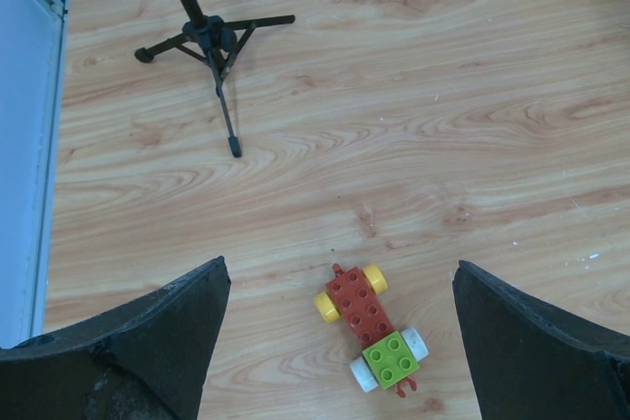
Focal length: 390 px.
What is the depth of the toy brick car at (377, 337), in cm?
31.5
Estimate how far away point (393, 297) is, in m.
0.355
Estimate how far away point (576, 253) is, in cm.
35.6
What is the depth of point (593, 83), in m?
0.414
